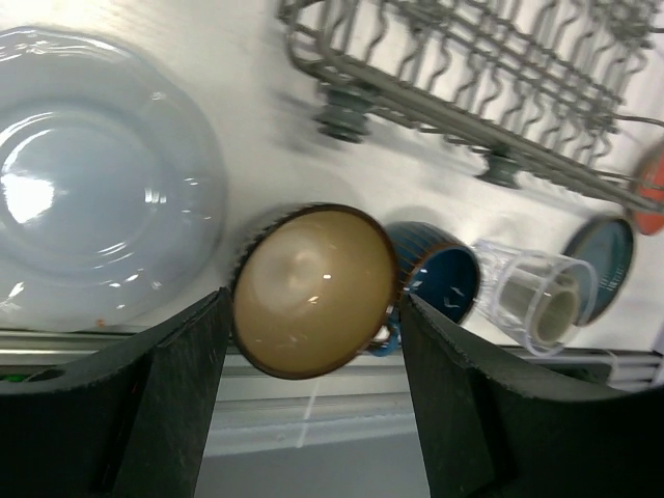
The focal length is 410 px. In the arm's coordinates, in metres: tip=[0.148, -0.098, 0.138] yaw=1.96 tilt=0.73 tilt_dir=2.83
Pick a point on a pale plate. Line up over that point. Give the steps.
Pale plate: at (111, 182)
Spot straight below the gripper: (246, 241)
Gap right in the image: about -0.058 m
Gap up in the image: about 0.028 m
Image right, in the arm's axes = (cos(yaw), sin(yaw)) = (cos(1.96), sin(1.96)) = (-0.379, 0.925)
Image up, in the arm's axes = (-sin(yaw), cos(yaw)) = (-0.925, -0.379)
Move = gap right * image right + gap up * image up = -0.058 * (-0.379, 0.925) + 0.028 * (-0.925, -0.379) = (-0.004, -0.064) m
Goal = tip + move = (0.148, -0.098) + (-0.004, -0.064) = (0.144, -0.162) m
Distance to move = sqrt((-0.004)^2 + (-0.064)^2) = 0.064 m
Lined up before moving (within 0.02 m)? 0.064 >= 0.02, so no
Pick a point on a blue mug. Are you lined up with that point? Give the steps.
Blue mug: at (439, 269)
Spot straight below the gripper: (246, 241)
Gap right in the image: about 0.173 m
Gap up in the image: about -0.061 m
Image right, in the arm's axes = (cos(yaw), sin(yaw)) = (cos(1.96), sin(1.96)) = (-0.379, 0.925)
Image up, in the arm's axes = (-sin(yaw), cos(yaw)) = (-0.925, -0.379)
Move = gap right * image right + gap up * image up = 0.173 * (-0.379, 0.925) + (-0.061) * (-0.925, -0.379) = (-0.009, 0.183) m
Goal = tip + move = (0.148, -0.098) + (-0.009, 0.183) = (0.139, 0.085) m
Distance to move = sqrt((-0.009)^2 + 0.183^2) = 0.183 m
Lined up (within 0.02 m)? 0.183 >= 0.02, so no
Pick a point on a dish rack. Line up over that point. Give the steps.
Dish rack: at (520, 82)
Spot straight below the gripper: (246, 241)
Gap right in the image: about 0.255 m
Gap up in the image: about 0.088 m
Image right, in the arm's axes = (cos(yaw), sin(yaw)) = (cos(1.96), sin(1.96)) = (-0.379, 0.925)
Image up, in the arm's axes = (-sin(yaw), cos(yaw)) = (-0.925, -0.379)
Move = gap right * image right + gap up * image up = 0.255 * (-0.379, 0.925) + 0.088 * (-0.925, -0.379) = (-0.178, 0.203) m
Goal = tip + move = (0.148, -0.098) + (-0.178, 0.203) = (-0.030, 0.105) m
Distance to move = sqrt((-0.178)^2 + 0.203^2) = 0.270 m
Lined up before moving (within 0.02 m)? 0.270 >= 0.02, so no
